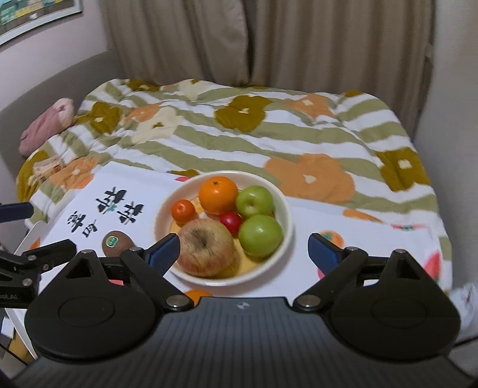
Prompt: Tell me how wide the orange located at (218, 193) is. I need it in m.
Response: Approximately 0.056 m

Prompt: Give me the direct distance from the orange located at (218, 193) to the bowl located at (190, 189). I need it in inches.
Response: Approximately 2.7 in

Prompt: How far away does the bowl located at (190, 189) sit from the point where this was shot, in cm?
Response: Approximately 36.9 cm

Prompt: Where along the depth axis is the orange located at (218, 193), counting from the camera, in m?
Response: Approximately 0.325 m

